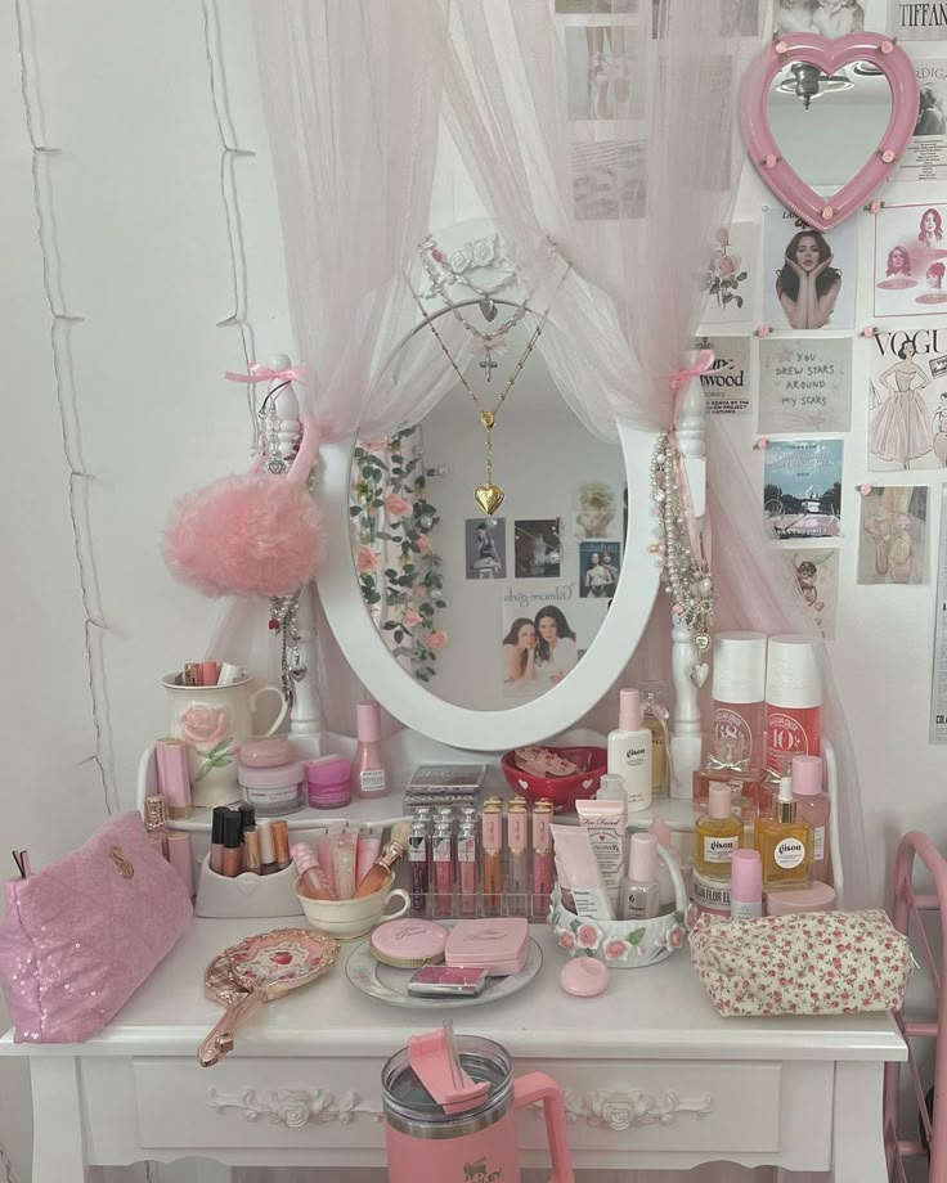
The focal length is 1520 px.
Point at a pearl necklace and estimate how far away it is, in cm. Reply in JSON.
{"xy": [680, 556], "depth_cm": 155.4}
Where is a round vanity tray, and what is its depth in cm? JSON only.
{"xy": [399, 981], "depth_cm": 139.2}
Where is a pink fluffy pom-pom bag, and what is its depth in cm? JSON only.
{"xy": [250, 530], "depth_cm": 151.7}
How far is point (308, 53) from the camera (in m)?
1.471
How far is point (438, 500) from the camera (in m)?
1.597
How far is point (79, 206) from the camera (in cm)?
164.4
